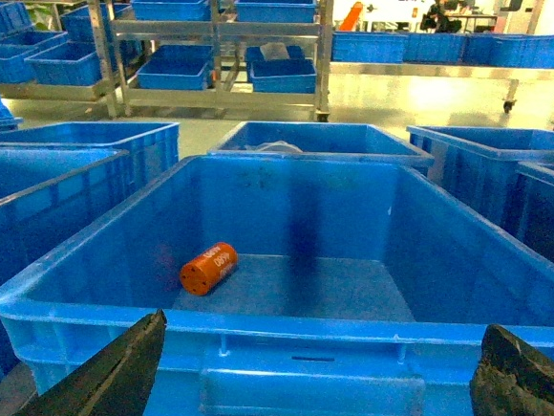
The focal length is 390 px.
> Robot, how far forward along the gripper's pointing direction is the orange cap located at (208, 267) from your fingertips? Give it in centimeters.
33.4 centimeters
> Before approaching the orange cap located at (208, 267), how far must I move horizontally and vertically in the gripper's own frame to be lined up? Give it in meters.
left by 0.100 meters / down by 0.212 meters
